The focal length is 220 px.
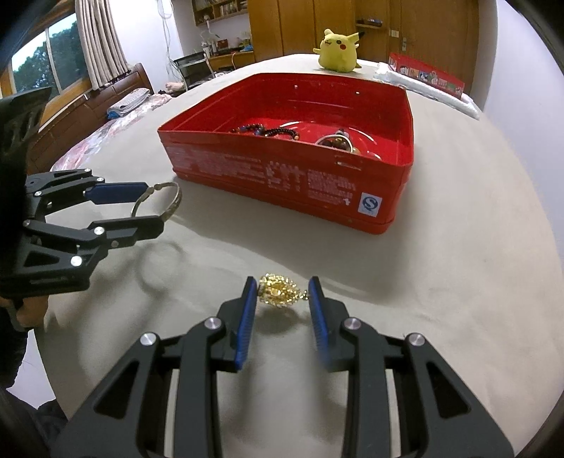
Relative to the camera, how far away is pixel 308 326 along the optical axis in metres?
0.13

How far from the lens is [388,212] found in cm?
14.4

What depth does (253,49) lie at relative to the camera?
69.62 inches

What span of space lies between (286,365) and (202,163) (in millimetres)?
186

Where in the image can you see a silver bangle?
[166,201]

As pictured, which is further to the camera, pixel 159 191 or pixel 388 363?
pixel 159 191

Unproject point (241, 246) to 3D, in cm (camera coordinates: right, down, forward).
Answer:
(-3.3, 1.2, 16.9)

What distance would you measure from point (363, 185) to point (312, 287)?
75mm

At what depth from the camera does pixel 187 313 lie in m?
0.14

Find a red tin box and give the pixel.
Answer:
[282, 176]

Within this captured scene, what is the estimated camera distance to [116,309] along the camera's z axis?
0.14 m

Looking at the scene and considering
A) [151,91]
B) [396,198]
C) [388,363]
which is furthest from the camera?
[151,91]

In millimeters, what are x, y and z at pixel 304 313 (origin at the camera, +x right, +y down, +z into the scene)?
(14, 53, 132)

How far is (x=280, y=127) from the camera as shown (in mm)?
293

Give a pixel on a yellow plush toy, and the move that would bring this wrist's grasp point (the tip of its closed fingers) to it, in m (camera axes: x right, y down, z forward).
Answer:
[338, 49], offset (0.170, -0.590, 0.339)

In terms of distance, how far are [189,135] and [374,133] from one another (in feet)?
0.79

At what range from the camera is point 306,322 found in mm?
128

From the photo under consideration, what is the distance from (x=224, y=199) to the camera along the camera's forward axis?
0.20 metres

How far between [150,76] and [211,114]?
288.1 cm
